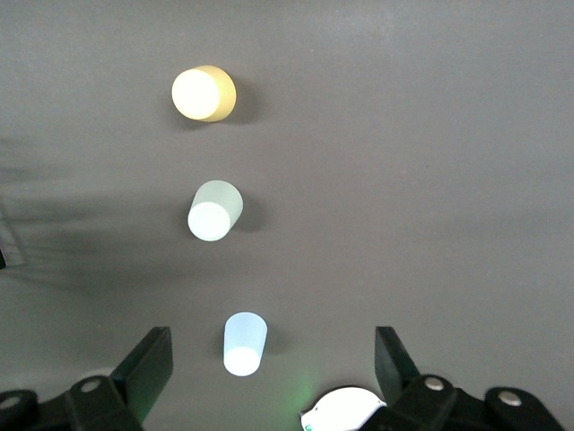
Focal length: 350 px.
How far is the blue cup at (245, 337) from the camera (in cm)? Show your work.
Physical span ≈ 10.6 cm
Endpoints: (245, 312), (245, 375)
Span in the image = 375 − 312 = 63 px
Depth = focal length × physical span ÷ span in the image = 350 × 10.6 ÷ 63 = 58.9 cm
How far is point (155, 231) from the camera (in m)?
0.554
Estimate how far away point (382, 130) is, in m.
0.519
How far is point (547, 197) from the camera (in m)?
0.569
